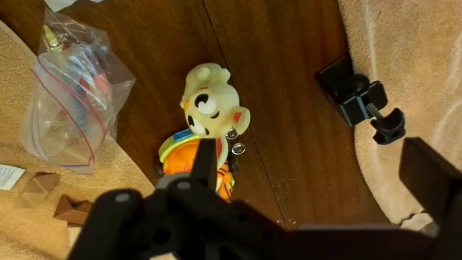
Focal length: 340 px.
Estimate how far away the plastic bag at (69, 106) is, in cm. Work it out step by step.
Actual size ≈ 13.0 cm
Opposite edges: (51, 163), (96, 29)
Size in pixels = √((96 − 51)² + (163 − 29)²) = 141 px
Distance from the camera = focal length × actual size ÷ size in pixels = 340 × 13.0 ÷ 141 = 31.3 cm
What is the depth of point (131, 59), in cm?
35.3
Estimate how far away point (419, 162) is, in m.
0.143
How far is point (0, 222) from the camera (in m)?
0.424
